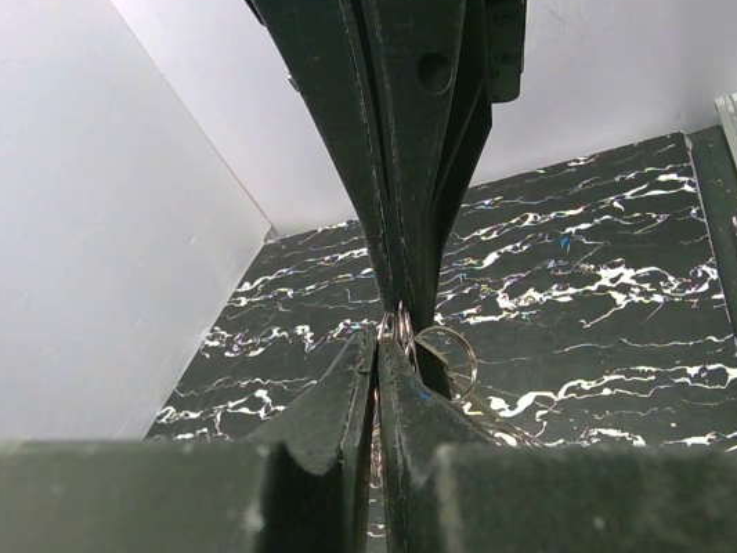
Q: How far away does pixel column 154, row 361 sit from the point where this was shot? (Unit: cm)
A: Pixel column 154, row 361 appears at a camera distance of 78.9 centimetres.
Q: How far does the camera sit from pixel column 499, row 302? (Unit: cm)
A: The z-distance from the camera to pixel column 499, row 302 is 60.3 centimetres.
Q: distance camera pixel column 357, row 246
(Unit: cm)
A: Pixel column 357, row 246 sits 84.8 centimetres from the camera.
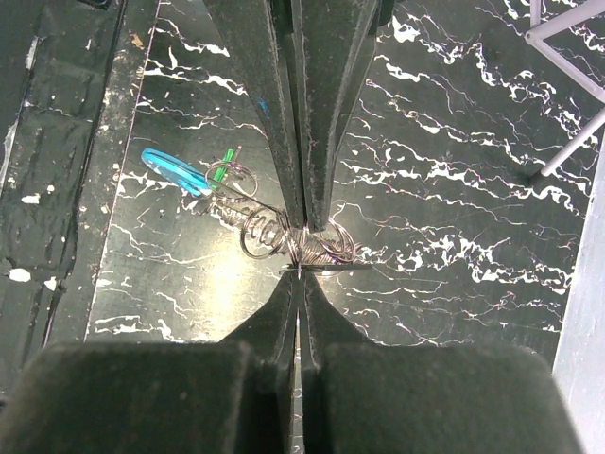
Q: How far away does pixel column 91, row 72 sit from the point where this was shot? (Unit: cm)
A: Pixel column 91, row 72 appears at a camera distance of 37.7 centimetres.
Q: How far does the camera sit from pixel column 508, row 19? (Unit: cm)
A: The z-distance from the camera to pixel column 508, row 19 is 53.8 centimetres.
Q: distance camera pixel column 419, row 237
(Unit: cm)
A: Pixel column 419, row 237 sits 51.3 centimetres from the camera.
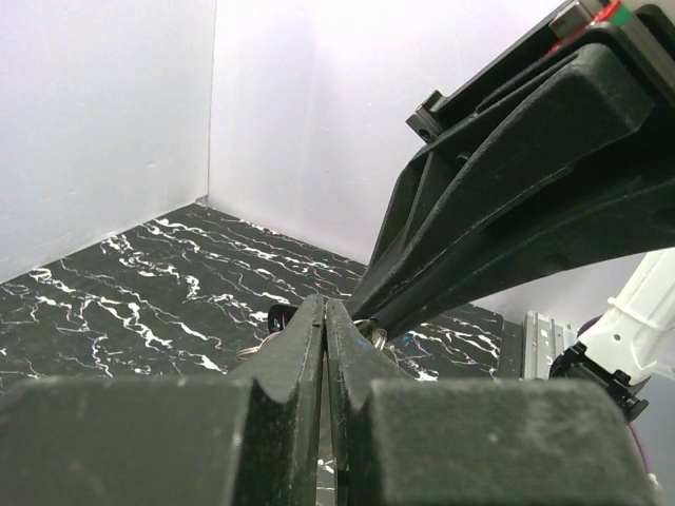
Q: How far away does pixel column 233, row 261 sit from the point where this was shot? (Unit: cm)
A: Pixel column 233, row 261 appears at a camera distance of 76.0 centimetres.
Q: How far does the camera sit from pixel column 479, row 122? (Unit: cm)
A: The z-distance from the camera to pixel column 479, row 122 is 14.0 centimetres.
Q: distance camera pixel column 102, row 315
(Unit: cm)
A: Pixel column 102, row 315 sits 58.1 centimetres from the camera.
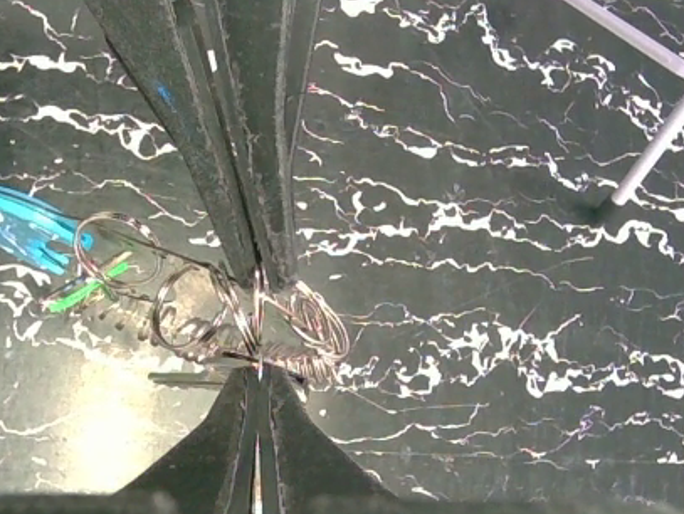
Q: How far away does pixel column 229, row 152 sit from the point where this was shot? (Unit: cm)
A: Pixel column 229, row 152 appears at a camera distance of 12.6 centimetres.
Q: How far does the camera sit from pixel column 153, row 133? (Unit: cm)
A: The z-distance from the camera to pixel column 153, row 133 is 44.8 centimetres.
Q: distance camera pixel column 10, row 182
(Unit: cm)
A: Pixel column 10, row 182 sits 39.9 centimetres from the camera.
